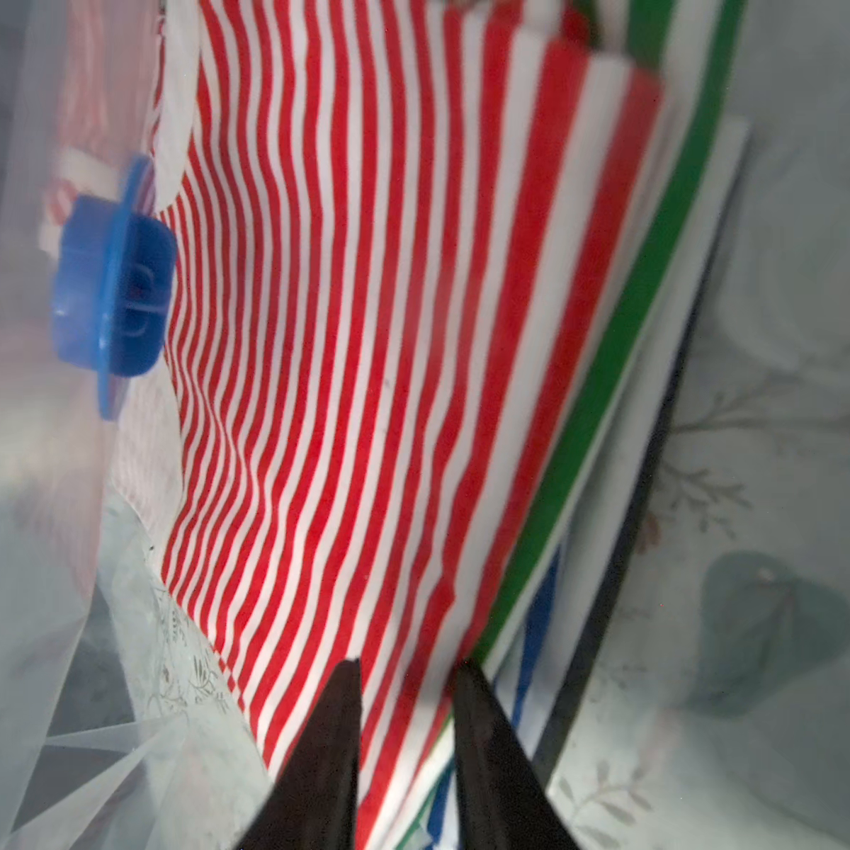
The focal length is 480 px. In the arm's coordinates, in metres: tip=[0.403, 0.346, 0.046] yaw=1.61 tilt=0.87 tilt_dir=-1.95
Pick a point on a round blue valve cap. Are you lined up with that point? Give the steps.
Round blue valve cap: at (111, 287)
Going straight down, the gripper lands at: (436, 674)
Error right in the picture: about -0.043 m
Error up in the picture: about 0.073 m
Picture right, in the arm's axes = (cos(yaw), sin(yaw)) = (cos(1.61), sin(1.61)) = (-0.039, 0.999)
Picture up, in the arm's axes = (-sin(yaw), cos(yaw)) = (-0.999, -0.039)
Move = error right * picture right + error up * picture up = -0.043 * (-0.039, 0.999) + 0.073 * (-0.999, -0.039) = (-0.071, -0.046) m
New position = tip + move = (0.403, 0.346) + (-0.071, -0.046) = (0.332, 0.300) m
Length of the move = sqrt((-0.071)^2 + (-0.046)^2) = 0.085 m
Lined up (within 0.02 m)? 0.085 >= 0.02, so no
